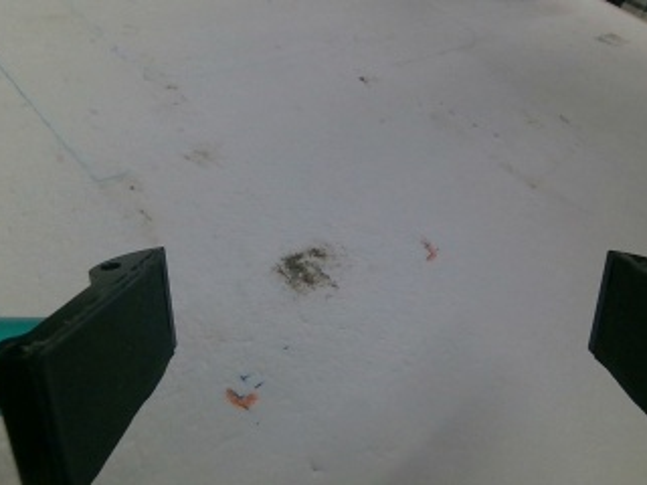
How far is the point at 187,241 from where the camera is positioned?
0.529 ft

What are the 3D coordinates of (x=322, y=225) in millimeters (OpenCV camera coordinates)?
(0, -7, 182)

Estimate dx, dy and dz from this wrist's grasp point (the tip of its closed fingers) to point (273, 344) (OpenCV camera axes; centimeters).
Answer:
(-3.0, 2.7, 3.0)

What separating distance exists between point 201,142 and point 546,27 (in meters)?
0.41

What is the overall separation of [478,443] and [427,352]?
0.03m

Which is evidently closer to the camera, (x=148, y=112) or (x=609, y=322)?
(x=609, y=322)

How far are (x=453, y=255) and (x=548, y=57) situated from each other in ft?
0.96

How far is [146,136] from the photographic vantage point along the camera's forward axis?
19.5 centimetres

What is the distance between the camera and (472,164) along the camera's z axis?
0.24 meters

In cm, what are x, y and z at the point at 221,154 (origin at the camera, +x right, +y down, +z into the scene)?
(-4.6, -3.9, 19.7)

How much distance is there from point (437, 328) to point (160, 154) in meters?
0.13

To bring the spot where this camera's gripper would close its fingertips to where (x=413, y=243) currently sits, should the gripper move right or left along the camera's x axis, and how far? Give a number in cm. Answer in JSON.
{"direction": "right", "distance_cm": 2.5}

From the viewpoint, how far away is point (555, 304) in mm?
181

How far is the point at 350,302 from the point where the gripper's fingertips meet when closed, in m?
0.05

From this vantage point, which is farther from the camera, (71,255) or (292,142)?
(292,142)

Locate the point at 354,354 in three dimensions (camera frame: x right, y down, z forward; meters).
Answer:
(0.011, 0.037, 0.146)

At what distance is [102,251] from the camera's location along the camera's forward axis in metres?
0.15

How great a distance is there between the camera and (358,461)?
123mm

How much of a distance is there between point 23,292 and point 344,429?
0.348 ft

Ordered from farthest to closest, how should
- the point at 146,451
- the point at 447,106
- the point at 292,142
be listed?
the point at 447,106 → the point at 292,142 → the point at 146,451

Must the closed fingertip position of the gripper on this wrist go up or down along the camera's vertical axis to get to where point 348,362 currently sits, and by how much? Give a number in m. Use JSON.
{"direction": "down", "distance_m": 0.033}

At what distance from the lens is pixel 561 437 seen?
14.1 centimetres

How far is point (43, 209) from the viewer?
0.16m

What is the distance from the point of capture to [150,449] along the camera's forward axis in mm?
114

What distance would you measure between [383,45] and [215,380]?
0.27m

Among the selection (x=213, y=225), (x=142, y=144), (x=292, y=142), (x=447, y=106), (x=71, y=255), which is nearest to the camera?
(x=71, y=255)
